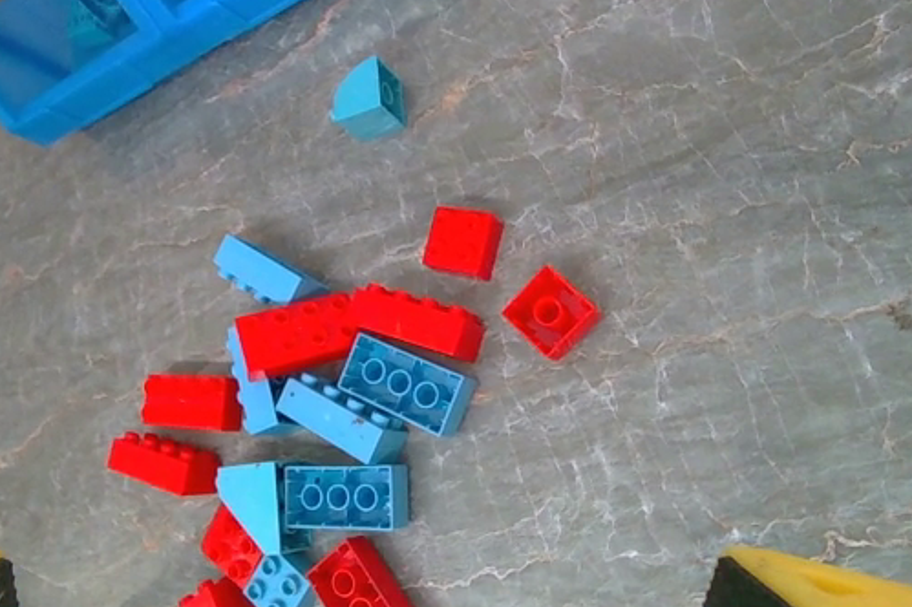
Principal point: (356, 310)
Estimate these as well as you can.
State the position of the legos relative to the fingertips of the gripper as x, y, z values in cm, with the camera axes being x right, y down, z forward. (-0.4, -2.7, 28.9)
